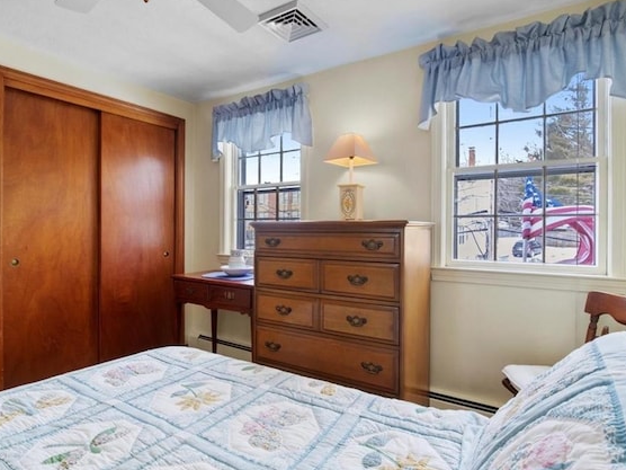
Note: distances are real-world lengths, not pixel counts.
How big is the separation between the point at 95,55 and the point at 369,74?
77.5 inches

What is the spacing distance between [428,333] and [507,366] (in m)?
0.50

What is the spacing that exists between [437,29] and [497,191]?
1051 mm

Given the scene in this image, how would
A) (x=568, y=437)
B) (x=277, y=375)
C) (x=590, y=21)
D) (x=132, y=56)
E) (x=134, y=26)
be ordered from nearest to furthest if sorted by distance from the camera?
(x=568, y=437) < (x=277, y=375) < (x=590, y=21) < (x=134, y=26) < (x=132, y=56)

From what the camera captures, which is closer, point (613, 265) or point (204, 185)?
point (613, 265)

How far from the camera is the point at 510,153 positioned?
217 centimetres

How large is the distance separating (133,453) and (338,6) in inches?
85.6

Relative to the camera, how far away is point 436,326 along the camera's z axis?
2.34 m

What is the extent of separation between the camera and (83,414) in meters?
1.09

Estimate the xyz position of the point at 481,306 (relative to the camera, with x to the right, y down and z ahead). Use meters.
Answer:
(1.02, 0.43, 2.19)

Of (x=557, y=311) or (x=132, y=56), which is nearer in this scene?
(x=557, y=311)

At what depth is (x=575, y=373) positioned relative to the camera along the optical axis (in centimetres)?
73

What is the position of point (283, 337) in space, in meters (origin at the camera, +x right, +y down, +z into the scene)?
(-0.19, 0.64, 2.28)

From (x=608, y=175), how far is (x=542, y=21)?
36.1 inches

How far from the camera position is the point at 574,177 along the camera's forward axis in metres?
2.00

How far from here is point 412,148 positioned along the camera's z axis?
242cm

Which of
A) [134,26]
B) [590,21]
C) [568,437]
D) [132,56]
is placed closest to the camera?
[568,437]

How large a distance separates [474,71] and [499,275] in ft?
3.96

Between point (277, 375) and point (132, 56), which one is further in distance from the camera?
point (132, 56)

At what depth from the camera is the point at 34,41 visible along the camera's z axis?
2418 millimetres

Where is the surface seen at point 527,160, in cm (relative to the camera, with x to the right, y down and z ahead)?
(126, -44, 211)

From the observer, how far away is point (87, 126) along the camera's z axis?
2.87 metres

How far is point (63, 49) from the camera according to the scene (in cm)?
253
